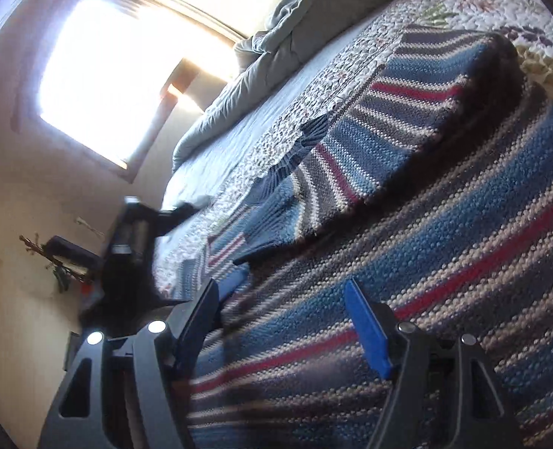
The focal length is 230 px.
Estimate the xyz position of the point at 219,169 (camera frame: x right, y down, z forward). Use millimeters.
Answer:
(-194, -188, 758)

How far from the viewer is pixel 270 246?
249 mm

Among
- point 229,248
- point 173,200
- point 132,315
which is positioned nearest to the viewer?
point 132,315

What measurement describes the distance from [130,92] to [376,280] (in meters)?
2.285

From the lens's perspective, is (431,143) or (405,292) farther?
(431,143)

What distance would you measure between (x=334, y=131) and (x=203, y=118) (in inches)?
39.24

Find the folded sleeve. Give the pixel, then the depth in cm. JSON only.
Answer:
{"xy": [392, 129], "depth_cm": 17.7}

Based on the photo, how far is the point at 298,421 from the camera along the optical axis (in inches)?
4.74

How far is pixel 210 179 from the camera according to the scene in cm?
80.0

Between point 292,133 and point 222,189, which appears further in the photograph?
point 222,189

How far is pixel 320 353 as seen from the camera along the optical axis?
137 millimetres

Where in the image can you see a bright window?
(112, 73)

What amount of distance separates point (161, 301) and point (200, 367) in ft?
0.412

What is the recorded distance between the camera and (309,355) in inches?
5.60

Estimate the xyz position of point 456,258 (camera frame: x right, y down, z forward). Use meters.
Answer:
(0.099, 0.018, 0.097)

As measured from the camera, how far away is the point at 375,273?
0.140 meters

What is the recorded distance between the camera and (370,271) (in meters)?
0.144

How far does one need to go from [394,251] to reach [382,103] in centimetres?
16.2

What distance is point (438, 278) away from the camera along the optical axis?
0.332 ft
